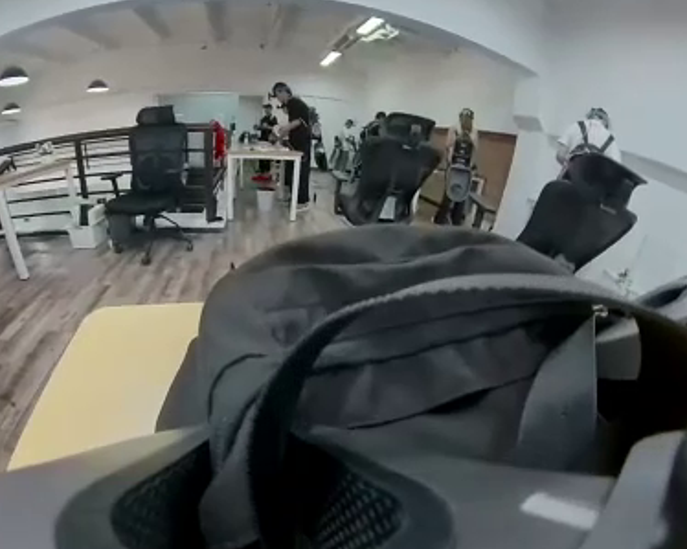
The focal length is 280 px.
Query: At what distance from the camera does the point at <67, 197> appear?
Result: 5.8 ft.
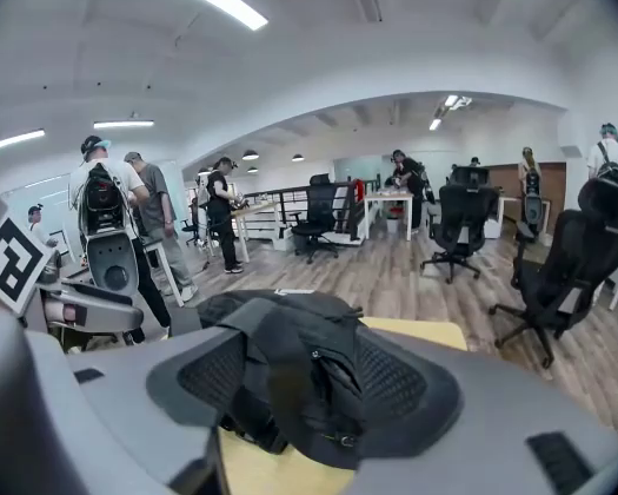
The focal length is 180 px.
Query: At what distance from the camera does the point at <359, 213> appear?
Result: 10.2 ft.
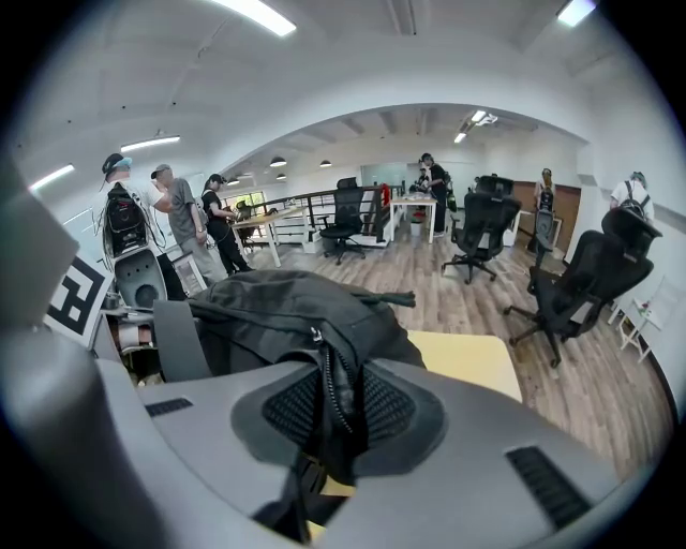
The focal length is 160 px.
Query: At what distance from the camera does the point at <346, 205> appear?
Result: 7.7 ft.
